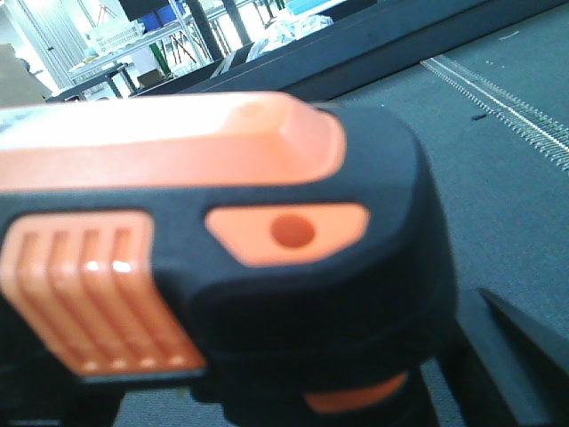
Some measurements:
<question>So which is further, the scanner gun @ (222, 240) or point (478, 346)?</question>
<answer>point (478, 346)</answer>
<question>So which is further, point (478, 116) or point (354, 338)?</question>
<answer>point (478, 116)</answer>
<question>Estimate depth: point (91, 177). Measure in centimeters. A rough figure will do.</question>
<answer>6</answer>
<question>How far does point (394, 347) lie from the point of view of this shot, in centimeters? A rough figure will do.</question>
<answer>6</answer>
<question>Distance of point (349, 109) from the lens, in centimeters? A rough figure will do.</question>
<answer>8</answer>
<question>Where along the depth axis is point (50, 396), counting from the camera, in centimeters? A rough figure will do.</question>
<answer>7</answer>
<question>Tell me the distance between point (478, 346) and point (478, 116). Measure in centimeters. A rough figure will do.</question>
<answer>37</answer>
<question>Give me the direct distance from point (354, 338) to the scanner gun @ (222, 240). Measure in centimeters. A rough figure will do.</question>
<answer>2</answer>
